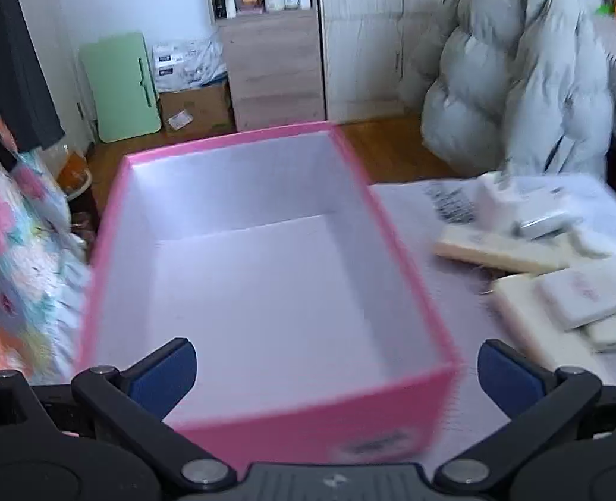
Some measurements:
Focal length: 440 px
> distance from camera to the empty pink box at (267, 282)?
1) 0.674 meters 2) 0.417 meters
2
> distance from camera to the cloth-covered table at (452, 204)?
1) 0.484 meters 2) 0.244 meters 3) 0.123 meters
1
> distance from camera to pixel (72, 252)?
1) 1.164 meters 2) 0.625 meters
1
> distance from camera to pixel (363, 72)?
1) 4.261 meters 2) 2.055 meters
2
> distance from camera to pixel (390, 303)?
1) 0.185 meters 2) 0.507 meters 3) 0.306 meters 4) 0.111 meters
3
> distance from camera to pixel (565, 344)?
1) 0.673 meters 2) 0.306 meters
2
